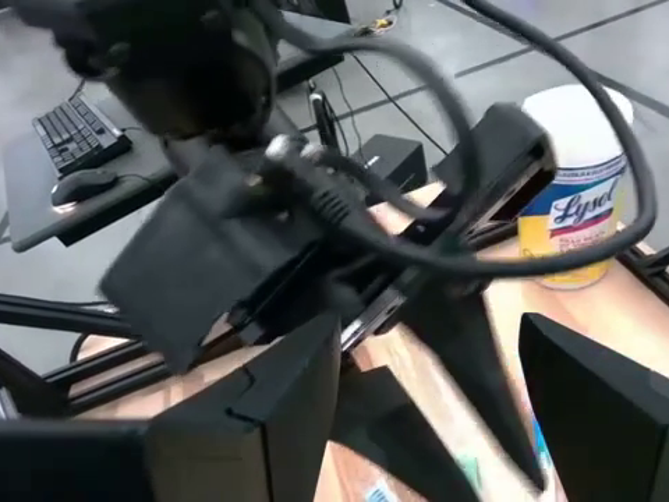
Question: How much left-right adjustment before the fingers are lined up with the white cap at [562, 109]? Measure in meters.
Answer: right by 0.159 m

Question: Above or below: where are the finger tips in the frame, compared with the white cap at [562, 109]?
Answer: below

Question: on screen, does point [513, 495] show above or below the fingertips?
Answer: below

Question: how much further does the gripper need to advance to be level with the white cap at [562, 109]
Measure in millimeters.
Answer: 365 mm

